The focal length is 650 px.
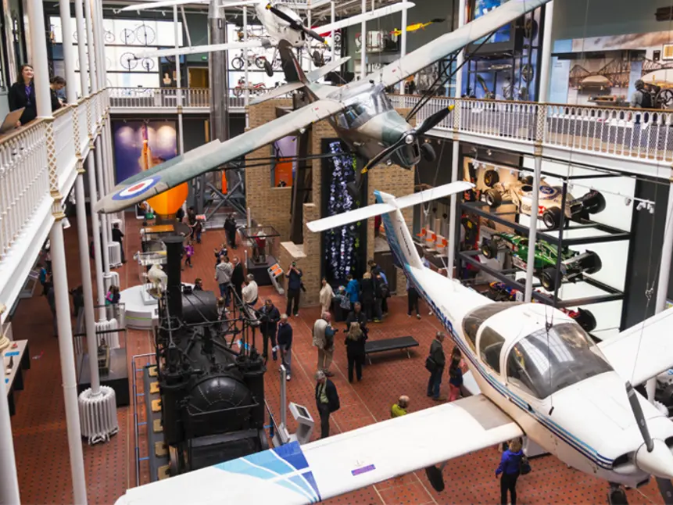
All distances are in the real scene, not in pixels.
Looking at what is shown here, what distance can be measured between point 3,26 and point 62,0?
522 centimetres

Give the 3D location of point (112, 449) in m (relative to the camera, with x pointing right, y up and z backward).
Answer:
(-4.05, -3.55, -11.90)

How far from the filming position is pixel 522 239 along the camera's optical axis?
695 inches

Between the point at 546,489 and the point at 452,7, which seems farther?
the point at 452,7

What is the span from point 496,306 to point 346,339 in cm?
540

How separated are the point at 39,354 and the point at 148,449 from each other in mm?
5872

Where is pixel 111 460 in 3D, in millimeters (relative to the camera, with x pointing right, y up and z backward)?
(-3944, -3638, -11542)

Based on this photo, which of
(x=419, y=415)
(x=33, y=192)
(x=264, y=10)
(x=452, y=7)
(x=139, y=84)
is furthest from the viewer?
(x=139, y=84)

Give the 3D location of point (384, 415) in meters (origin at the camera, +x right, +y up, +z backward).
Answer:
(0.95, -3.26, -13.05)

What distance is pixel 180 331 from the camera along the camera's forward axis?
11.7m

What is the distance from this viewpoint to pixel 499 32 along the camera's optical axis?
23.9 m

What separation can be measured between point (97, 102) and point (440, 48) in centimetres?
986

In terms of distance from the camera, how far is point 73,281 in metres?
21.3

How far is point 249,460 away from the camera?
727cm

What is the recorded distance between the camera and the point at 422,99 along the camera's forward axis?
11.4 meters

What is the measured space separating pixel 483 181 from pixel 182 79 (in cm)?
2224

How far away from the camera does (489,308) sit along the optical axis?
933 cm

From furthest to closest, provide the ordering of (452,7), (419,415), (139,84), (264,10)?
(139,84) > (452,7) > (264,10) > (419,415)

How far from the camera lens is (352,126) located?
11.5 m

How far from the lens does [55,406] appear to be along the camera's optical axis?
13240mm

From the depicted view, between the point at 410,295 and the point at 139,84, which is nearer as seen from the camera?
the point at 410,295

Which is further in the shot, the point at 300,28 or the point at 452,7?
the point at 452,7

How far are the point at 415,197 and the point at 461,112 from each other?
802 cm
